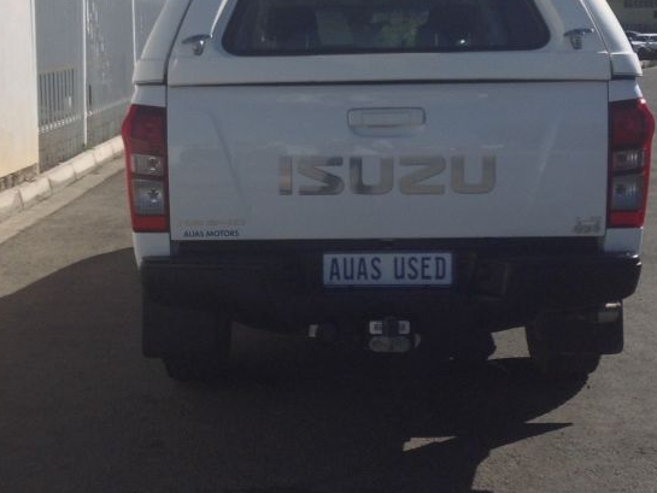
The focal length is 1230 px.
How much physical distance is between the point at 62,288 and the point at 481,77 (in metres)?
4.07

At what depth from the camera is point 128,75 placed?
17.2 m

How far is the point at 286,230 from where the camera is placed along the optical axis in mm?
4384

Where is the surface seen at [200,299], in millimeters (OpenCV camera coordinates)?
(-458, 190, 4442)

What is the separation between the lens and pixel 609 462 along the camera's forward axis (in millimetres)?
4540

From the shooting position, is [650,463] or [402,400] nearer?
[650,463]

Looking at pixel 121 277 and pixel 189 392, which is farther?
pixel 121 277

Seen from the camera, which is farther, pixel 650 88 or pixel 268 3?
pixel 650 88

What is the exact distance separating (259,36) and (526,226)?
1.39m

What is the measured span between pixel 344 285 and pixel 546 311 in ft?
2.45

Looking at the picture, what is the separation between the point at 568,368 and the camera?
5.39 m

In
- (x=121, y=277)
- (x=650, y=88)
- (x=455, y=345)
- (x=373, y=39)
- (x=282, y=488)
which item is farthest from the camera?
(x=650, y=88)

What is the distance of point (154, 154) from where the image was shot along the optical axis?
4352 mm

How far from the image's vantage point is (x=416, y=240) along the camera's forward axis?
438 centimetres

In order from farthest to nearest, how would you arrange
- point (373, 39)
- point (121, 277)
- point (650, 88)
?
1. point (650, 88)
2. point (121, 277)
3. point (373, 39)

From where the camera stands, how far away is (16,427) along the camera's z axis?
5013mm

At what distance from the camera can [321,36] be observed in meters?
5.01

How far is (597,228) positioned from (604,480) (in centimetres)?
89

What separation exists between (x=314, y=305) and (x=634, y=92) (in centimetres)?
136

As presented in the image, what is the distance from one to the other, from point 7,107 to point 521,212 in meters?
7.49

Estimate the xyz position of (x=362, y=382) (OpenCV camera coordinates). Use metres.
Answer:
(0.15, 0.62, 5.63)

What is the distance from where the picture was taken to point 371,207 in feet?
14.3

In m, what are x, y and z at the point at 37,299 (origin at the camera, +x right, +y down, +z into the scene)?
(-1.71, 0.31, 7.33)
